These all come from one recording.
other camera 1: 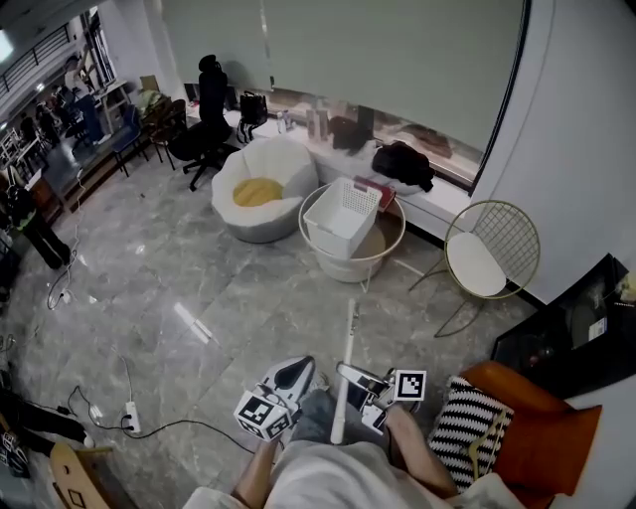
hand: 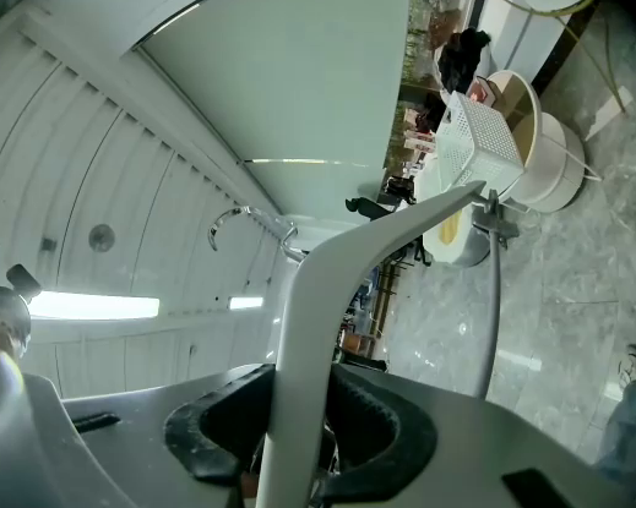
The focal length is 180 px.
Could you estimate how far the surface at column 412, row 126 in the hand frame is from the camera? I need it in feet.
5.4
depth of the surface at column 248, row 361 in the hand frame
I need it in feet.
13.4
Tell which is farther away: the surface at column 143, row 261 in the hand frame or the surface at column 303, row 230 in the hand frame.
surface at column 303, row 230 in the hand frame
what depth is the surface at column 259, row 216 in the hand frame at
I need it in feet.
11.7
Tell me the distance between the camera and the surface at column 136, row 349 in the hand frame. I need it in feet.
4.3
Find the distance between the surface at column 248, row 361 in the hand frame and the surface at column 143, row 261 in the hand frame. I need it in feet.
12.5
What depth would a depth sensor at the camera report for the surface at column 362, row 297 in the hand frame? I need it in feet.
17.3
